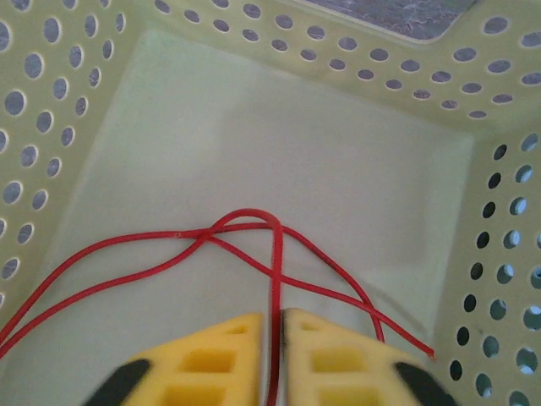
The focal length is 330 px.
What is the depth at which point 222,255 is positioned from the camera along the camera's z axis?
0.162m

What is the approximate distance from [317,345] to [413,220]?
0.124 meters

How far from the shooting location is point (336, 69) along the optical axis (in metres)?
0.164

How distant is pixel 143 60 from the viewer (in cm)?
17.2

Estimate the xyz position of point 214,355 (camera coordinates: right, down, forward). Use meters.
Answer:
(-0.011, 0.031, 0.067)

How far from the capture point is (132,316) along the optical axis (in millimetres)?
154

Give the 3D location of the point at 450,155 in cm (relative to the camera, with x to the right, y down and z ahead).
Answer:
(10.0, -2.6, 17.9)

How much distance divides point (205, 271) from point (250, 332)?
8.2 centimetres

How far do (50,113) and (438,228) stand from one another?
18.7 cm

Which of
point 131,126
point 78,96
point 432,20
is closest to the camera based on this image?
point 432,20

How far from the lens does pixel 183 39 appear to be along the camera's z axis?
0.173m

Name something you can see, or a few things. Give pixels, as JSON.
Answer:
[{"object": "red cable", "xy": [246, 222]}]

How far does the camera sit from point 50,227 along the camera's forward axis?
0.492 ft

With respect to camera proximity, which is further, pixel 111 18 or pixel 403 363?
pixel 111 18

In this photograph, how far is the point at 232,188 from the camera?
0.167 m

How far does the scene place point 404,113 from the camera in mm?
178

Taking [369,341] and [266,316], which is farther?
[266,316]

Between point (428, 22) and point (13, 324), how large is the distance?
209 mm
